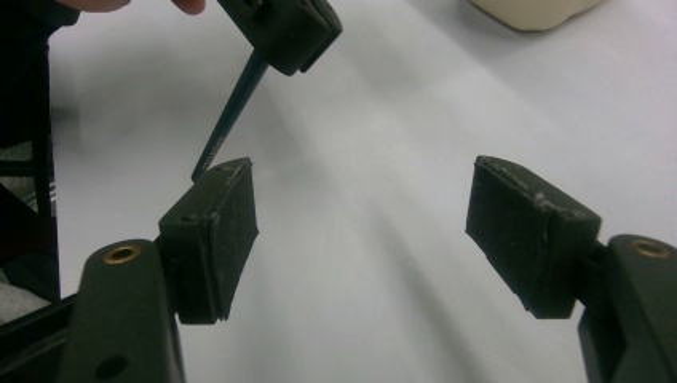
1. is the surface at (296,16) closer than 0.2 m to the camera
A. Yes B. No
A. Yes
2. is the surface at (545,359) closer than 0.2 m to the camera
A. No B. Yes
B. Yes
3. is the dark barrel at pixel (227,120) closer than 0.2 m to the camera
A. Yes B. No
A. Yes
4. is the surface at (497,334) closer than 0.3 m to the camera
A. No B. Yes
B. Yes
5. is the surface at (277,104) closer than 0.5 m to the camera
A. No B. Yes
B. Yes
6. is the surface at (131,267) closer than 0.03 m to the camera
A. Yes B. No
B. No
